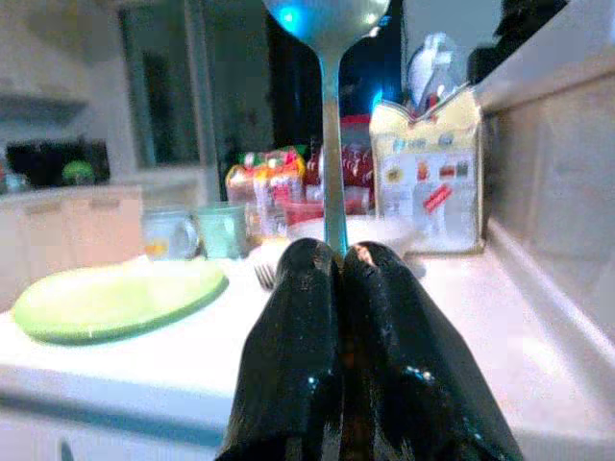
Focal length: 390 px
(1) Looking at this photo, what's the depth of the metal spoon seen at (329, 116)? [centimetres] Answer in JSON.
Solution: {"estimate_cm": 12.5}
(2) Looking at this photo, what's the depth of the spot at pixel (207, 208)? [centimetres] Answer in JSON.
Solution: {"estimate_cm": 63.2}
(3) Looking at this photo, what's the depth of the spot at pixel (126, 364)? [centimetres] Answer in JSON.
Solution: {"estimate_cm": 32.1}
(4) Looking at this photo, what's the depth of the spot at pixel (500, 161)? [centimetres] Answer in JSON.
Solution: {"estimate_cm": 52.6}
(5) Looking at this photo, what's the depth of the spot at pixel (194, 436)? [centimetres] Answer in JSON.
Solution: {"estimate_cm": 30.5}
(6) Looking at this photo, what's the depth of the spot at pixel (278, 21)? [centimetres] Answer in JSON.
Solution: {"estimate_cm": 13.7}
